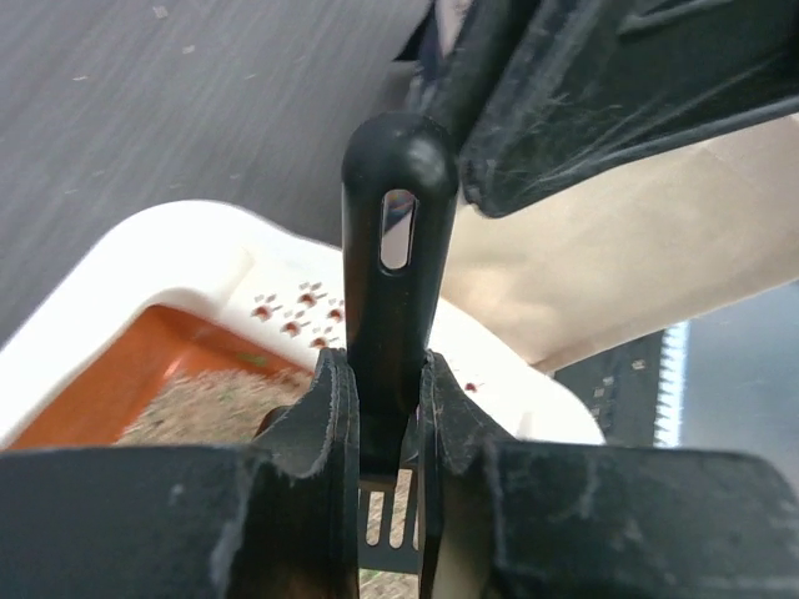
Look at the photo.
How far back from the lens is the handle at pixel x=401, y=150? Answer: The handle at pixel x=401, y=150 sits about 8.0 cm away.
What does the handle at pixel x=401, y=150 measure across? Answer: About 2.0 cm, judging by the image.
